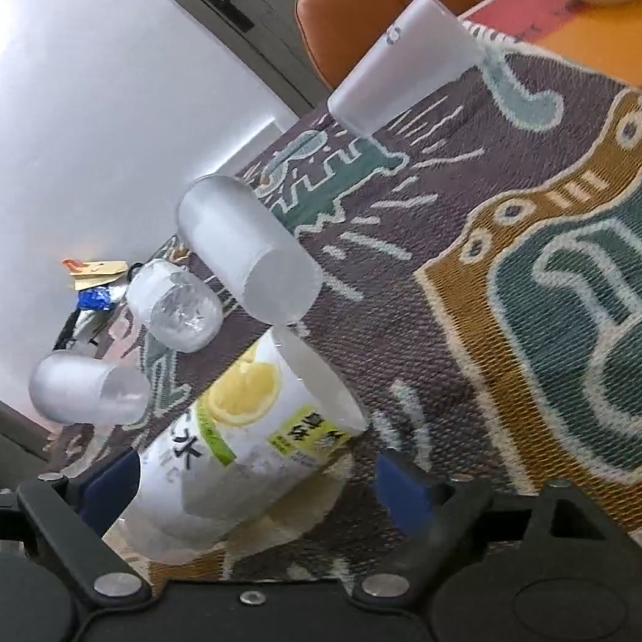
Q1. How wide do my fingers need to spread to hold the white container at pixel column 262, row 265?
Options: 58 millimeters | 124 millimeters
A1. 58 millimeters

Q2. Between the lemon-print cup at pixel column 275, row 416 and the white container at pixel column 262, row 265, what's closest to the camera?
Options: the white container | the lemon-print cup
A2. the lemon-print cup

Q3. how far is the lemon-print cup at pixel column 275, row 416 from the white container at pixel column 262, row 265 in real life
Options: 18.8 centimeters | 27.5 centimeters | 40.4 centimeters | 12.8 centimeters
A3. 12.8 centimeters

